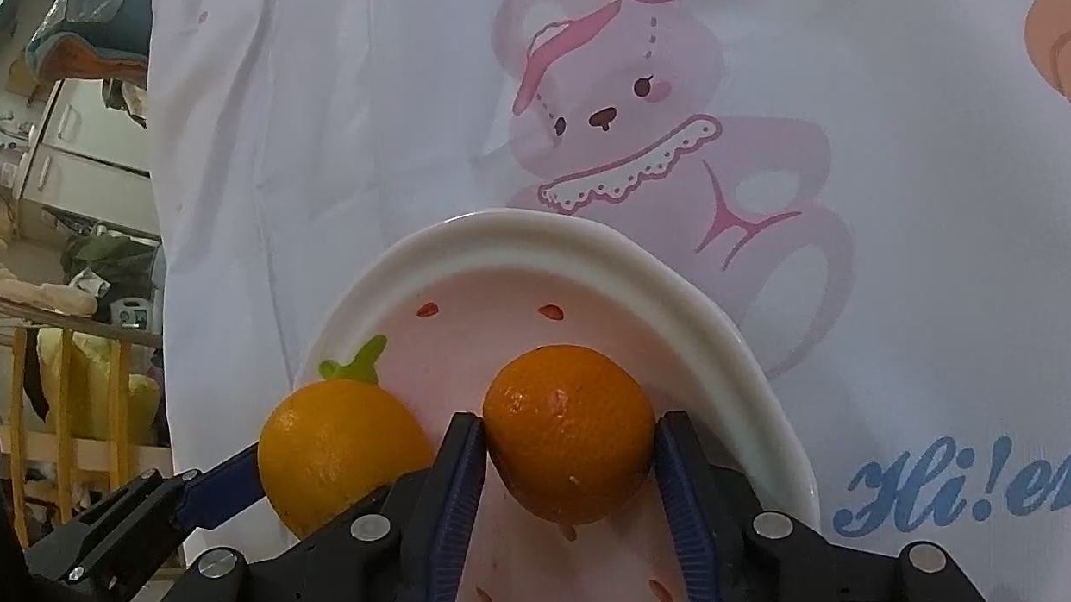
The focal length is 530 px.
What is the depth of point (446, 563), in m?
0.079
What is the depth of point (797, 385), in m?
0.112
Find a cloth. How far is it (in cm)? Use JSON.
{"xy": [988, 242], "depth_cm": 8.6}
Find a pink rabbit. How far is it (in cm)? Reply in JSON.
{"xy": [615, 71], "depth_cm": 15.0}
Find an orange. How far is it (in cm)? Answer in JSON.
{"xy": [567, 417], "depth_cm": 11.3}
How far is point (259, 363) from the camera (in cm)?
22.4
